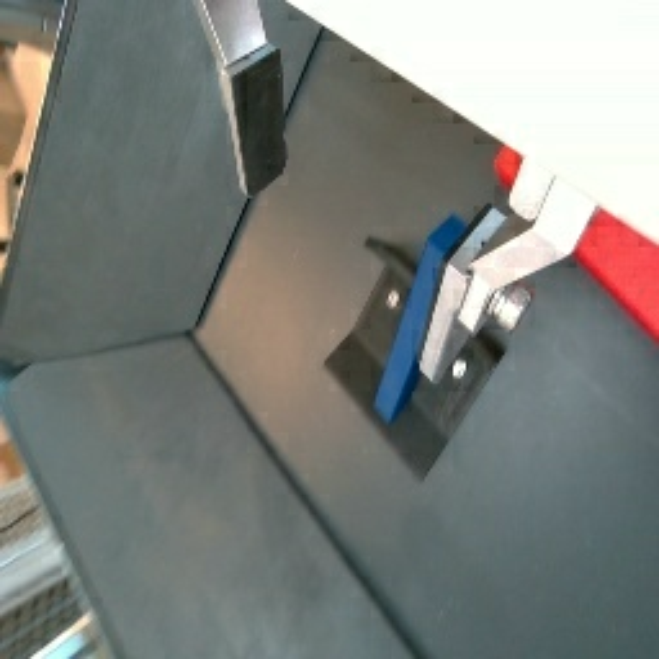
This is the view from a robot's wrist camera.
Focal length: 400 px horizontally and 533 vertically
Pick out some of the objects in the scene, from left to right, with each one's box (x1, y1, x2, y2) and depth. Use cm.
black metal bracket: [327, 239, 507, 479], 36.1 cm
blue rectangular block: [376, 214, 466, 422], 32.8 cm
red plastic part: [494, 147, 659, 340], 25.9 cm

